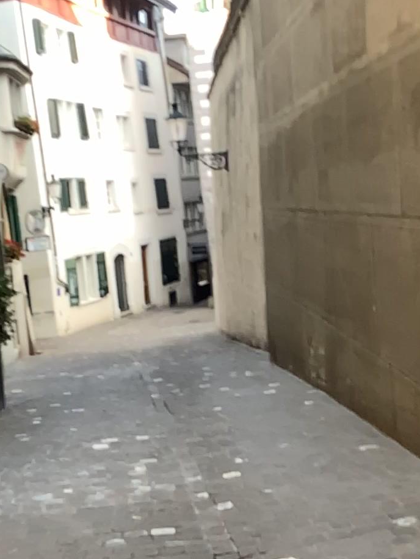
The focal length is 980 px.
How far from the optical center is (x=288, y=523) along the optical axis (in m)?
4.33

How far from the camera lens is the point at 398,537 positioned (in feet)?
13.0

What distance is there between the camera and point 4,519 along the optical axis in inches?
191

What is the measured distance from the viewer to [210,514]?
15.1ft
